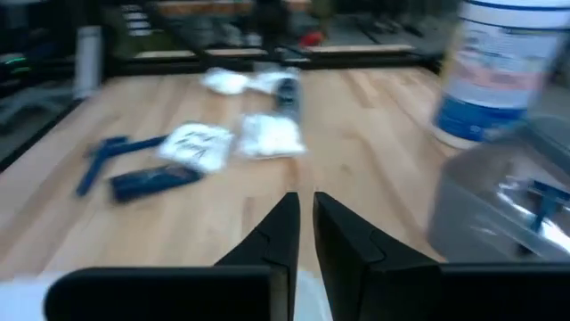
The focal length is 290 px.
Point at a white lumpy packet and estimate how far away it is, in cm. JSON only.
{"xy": [197, 145], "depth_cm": 37.6}
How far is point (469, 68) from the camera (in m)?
0.353
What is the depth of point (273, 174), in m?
0.368
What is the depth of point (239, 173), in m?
0.370
